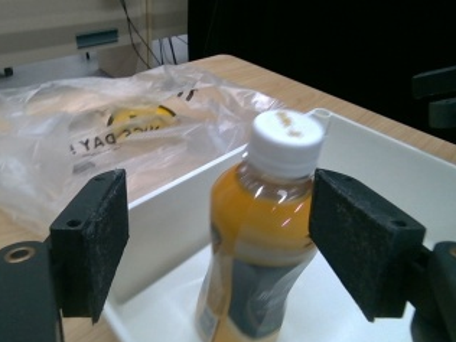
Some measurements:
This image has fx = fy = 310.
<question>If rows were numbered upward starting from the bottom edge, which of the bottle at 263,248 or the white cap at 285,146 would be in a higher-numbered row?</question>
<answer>the white cap</answer>
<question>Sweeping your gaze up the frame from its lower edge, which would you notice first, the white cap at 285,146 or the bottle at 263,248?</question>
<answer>the bottle</answer>
